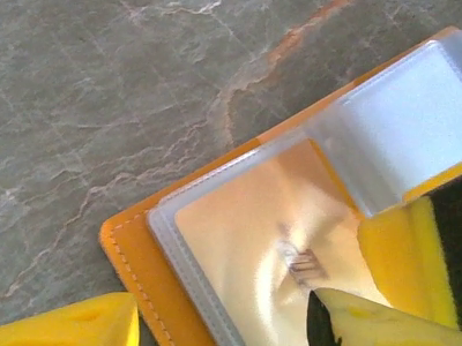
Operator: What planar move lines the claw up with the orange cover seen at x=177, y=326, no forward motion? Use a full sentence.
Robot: Before approaching the orange cover seen at x=177, y=326, the arm must first move 1.1 centimetres left and 2.7 centimetres down.
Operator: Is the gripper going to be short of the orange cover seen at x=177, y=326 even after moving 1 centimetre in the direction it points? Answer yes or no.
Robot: Yes.
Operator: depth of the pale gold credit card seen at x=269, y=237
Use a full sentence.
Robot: Seen from the camera, the pale gold credit card seen at x=269, y=237 lies at a depth of 13.4 centimetres.
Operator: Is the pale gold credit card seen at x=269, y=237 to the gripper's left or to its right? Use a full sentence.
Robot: In the photo, the pale gold credit card seen at x=269, y=237 is found to the right of the gripper.
